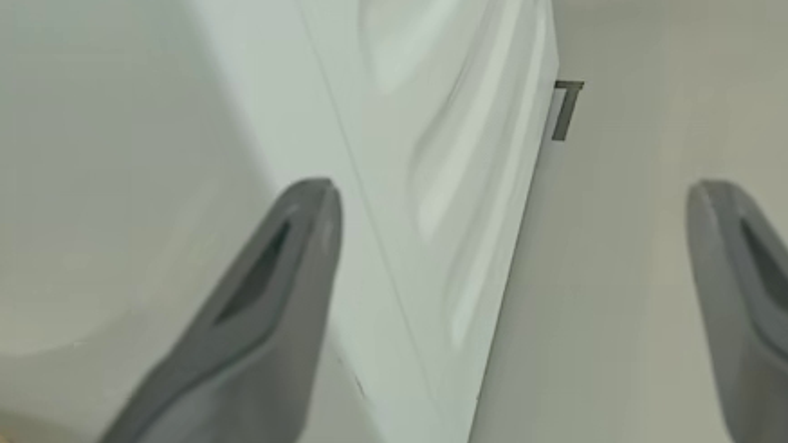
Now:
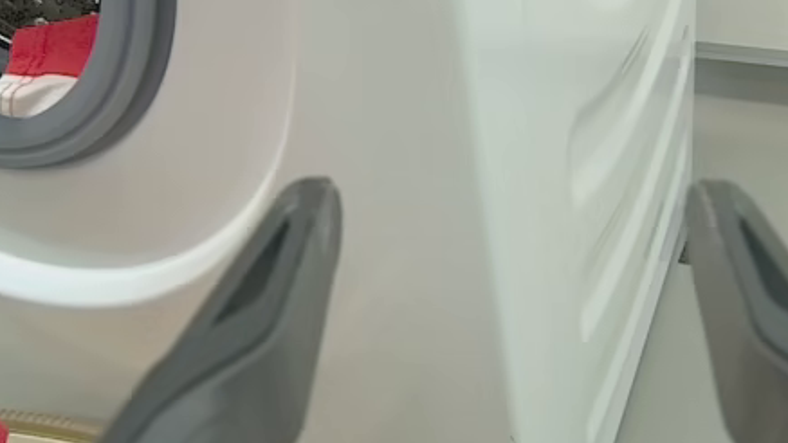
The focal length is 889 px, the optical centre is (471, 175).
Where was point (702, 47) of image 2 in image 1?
out of view
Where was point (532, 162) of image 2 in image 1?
[303, 38]
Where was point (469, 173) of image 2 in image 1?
[201, 56]
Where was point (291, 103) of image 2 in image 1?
out of view
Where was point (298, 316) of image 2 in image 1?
on the gripper
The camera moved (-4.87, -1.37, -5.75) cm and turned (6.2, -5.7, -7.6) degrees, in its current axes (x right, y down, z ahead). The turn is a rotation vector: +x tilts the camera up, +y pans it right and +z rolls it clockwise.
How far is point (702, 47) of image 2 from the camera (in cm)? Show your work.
Same point in image 1: out of view, so can't triangulate
Depth ~ 94.0 cm
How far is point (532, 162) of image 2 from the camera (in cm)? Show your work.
Same point in image 1: (303, 38)
Lens distortion: small
Corrected for the turn = (303, 38) rotated by (-6.2, 5.7, 7.6) degrees = (407, 122)
Shift in x = 407 - 532 = -125 px
Pixels from centre = 407 - 471 = -64 px
Depth = (focal length * move right - pixels from centre * move ahead) / shift = (889 * (-4.87) - (-64) * (-5.75)) / (-125) = (-4329.43 - 368) / (-125) = -4697.43 / (-125) = 37.6 cm
